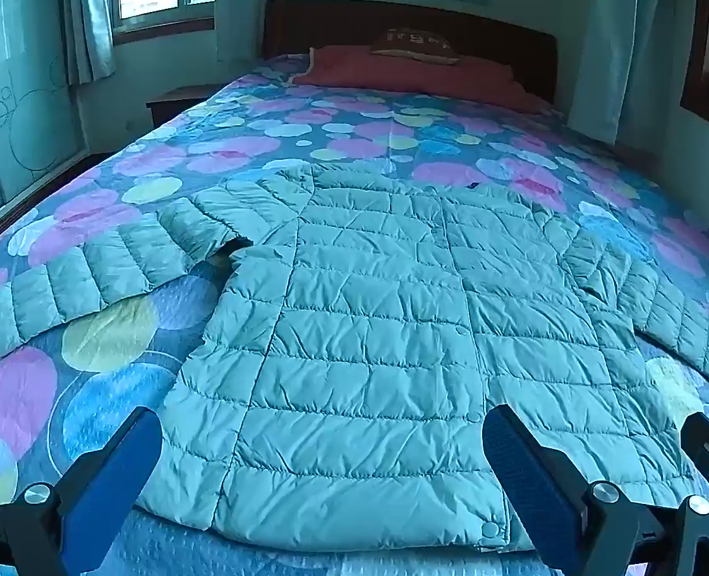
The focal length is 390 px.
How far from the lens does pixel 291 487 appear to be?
0.20m

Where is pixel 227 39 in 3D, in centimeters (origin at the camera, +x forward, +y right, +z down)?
(146.3, -55.5, -115.3)

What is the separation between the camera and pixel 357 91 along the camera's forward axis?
1264 mm

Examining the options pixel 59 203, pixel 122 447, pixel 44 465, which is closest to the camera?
pixel 122 447

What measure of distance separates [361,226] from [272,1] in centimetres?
176.9

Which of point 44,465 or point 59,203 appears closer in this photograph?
point 44,465

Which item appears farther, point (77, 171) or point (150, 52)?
point (77, 171)

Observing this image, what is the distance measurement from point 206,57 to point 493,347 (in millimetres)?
2128

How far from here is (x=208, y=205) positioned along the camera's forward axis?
17.33 inches

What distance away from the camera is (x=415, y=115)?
1.02 meters

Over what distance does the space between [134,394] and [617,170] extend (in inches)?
46.97

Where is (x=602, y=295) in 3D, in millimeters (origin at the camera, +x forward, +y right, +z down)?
(396, 295, 6)

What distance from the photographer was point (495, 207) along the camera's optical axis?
0.54m

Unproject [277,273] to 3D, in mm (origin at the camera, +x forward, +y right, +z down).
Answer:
(349, -69, -13)

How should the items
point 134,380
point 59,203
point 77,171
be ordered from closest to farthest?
point 134,380 → point 59,203 → point 77,171

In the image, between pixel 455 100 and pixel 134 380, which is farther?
pixel 455 100

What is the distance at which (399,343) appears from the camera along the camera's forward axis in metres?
0.31

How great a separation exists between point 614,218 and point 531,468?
2.415 ft

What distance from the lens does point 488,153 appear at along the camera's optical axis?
790 mm

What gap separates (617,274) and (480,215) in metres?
0.21

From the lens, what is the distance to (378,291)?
35.4 centimetres

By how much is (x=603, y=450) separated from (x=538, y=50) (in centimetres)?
196.9

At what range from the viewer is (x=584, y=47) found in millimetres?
781
